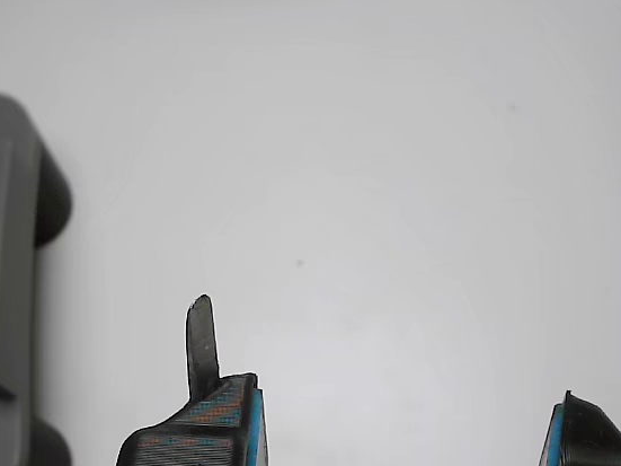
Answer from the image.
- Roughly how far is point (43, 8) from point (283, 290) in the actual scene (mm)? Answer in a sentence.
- The segment joining point (43, 8) and point (283, 290) has a length of 215 millimetres.
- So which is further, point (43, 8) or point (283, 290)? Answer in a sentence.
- In this photo, of point (43, 8) and point (283, 290), the more distant one is point (43, 8).
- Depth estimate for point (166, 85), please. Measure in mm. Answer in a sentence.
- Point (166, 85) sits 352 millimetres from the camera.
